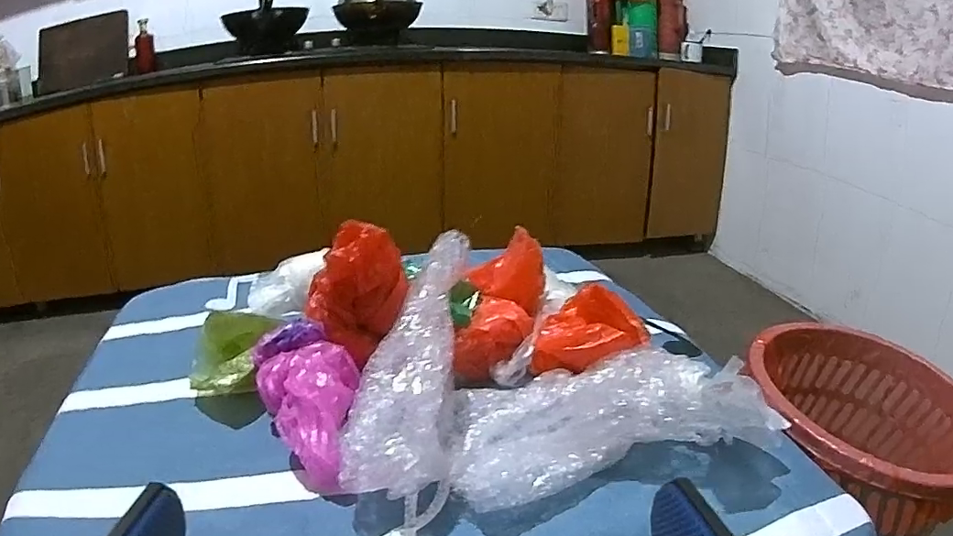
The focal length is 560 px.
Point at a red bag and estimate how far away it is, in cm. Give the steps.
Pixel: (596, 323)
Edges: (534, 349), (630, 309)
Apparent span = sqrt((630 - 534)**2 + (349 - 309)**2) = 104 px
True span ~ 7.0 cm
Depth = focal length * true span / apparent span = 560 * 7.0 / 104 = 37.7 cm
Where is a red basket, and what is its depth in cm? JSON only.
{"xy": [875, 414], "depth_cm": 47.5}
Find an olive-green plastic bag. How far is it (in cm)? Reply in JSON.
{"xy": [224, 368], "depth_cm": 39.2}
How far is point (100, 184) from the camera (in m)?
1.56
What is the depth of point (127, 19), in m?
1.75
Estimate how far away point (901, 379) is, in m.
0.45
